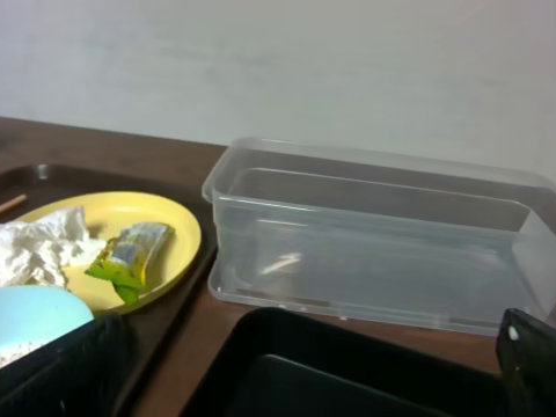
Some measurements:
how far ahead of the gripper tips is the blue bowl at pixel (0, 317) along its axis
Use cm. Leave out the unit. 12.5
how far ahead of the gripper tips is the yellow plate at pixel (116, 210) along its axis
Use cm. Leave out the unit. 30.2
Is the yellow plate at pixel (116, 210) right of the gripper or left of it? left
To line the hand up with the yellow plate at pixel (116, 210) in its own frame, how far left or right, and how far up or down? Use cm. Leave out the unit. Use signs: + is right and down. (-21.0, 10.4)
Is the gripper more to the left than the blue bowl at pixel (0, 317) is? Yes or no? No.
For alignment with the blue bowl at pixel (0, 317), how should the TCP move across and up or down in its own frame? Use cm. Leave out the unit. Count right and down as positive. (-20.7, 10.2)
